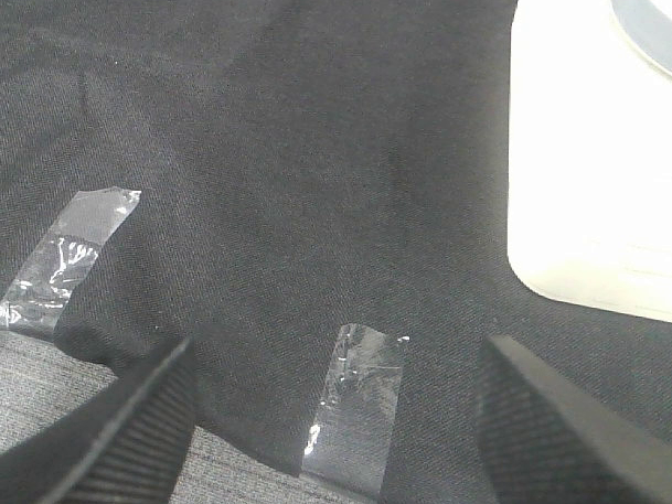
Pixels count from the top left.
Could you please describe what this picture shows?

A dark cloth is held down with strips of clear tape on a grey surface, with a white, round-cornered object at the upper right and two ridged gripper fingers at the bottom.

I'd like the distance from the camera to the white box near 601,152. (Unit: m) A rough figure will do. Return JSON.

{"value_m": 0.26}

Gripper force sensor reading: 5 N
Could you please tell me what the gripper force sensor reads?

It reads 5 N.

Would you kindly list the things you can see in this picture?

Dark cloth, clear tape strips, white object, grey surface, gripper fingers

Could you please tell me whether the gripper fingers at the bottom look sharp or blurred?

The gripper fingers at the bottom look blurred.

